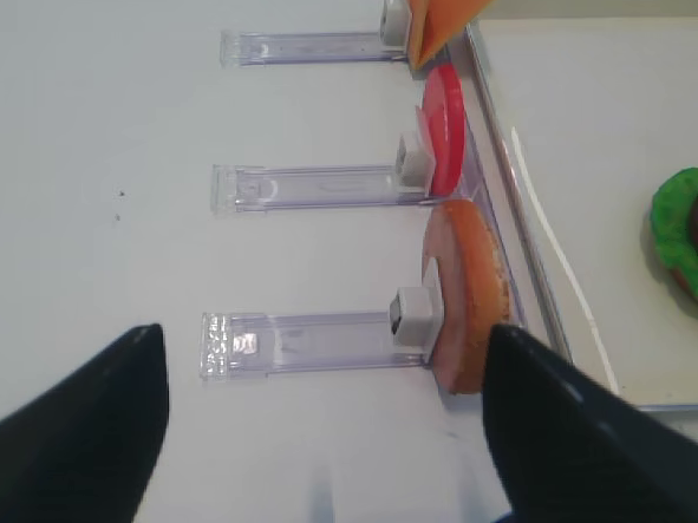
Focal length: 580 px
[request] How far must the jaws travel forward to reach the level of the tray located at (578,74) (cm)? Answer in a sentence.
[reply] Counting only the direction the gripper points, the tray located at (578,74) is ahead of the jaw tips by 34.8 centimeters.
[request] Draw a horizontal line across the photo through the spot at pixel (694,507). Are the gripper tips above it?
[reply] Yes.
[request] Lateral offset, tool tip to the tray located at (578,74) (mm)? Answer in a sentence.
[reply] The side offset from the fingertips to the tray located at (578,74) works out to 198 millimeters right.
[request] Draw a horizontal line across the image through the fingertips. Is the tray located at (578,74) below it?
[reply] No.
